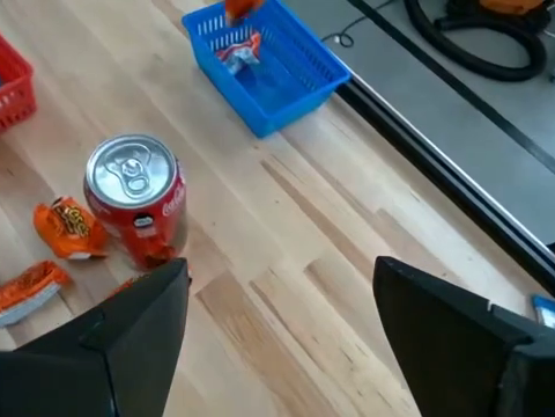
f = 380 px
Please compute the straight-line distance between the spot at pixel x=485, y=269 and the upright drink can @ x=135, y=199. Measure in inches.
13.7

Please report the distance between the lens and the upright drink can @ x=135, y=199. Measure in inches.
8.7

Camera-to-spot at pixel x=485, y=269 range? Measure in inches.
15.5

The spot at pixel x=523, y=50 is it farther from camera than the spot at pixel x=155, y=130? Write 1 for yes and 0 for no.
1

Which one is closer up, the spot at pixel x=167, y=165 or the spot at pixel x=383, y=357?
spot at pixel x=167, y=165

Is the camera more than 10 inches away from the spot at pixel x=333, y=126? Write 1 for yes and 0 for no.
1

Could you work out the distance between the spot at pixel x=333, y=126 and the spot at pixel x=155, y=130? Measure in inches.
7.8

